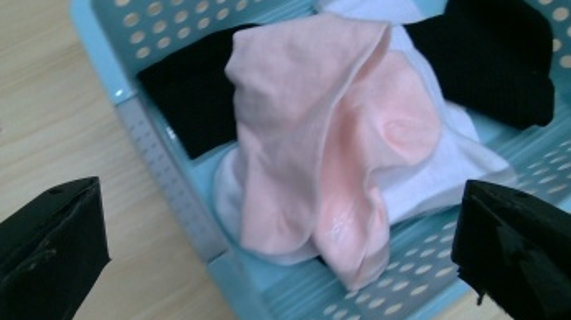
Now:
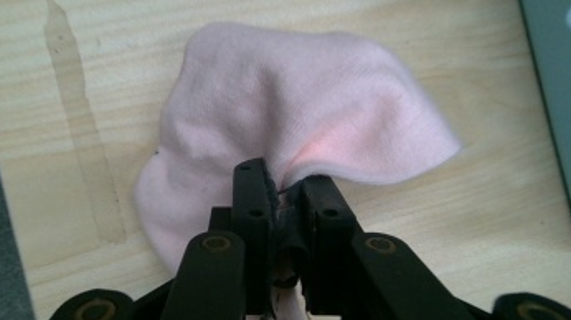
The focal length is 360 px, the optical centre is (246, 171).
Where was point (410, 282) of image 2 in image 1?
on the gripper
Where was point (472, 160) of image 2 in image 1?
[194, 291]
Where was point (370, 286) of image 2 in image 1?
on the gripper
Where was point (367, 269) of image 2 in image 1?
on the gripper
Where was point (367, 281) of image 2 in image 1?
on the gripper
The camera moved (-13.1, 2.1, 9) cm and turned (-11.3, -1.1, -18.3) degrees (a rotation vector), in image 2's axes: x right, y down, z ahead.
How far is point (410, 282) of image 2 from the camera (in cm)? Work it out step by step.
Same point in image 1: it moves with the camera, so can't triangulate
Depth ≈ 6.2 cm
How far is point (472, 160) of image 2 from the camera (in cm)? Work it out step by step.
Same point in image 1: (194, 291)
Lens distortion: small
Corrected for the turn = (194, 291) rotated by (11.3, 1.1, 18.3) degrees = (180, 197)
Disparity in x = 180 − 472 = -292 px
Pixels from centre = 180 − 246 = -66 px
Depth = (focal length × move right − pixels from centre × move ahead) / disparity = (360 × (-13.1) − (-66) × 9) / (-292) = (-4716 − (-594)) / (-292) = -4122 / (-292) = 14.1 cm
